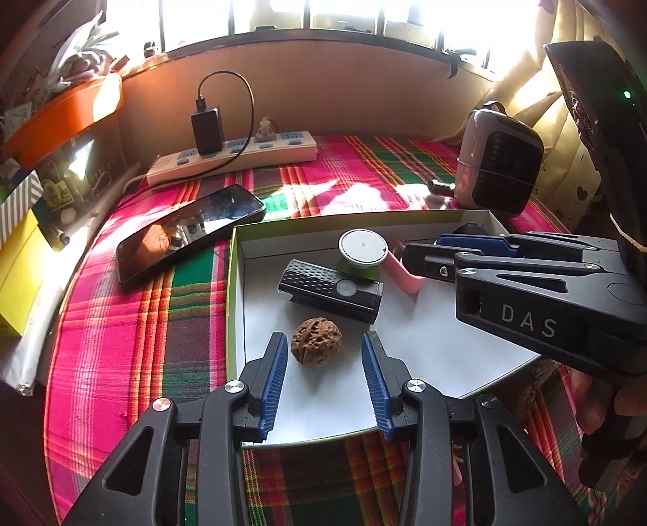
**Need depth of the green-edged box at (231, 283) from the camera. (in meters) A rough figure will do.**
approx. 0.14 m

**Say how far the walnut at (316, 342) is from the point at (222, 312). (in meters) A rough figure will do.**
approx. 0.08 m

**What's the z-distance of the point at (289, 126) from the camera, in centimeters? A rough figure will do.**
approx. 42 cm

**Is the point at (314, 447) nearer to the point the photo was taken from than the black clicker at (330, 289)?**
yes

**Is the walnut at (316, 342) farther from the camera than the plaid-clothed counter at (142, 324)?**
no

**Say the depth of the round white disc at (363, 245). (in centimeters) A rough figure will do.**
approx. 17 cm

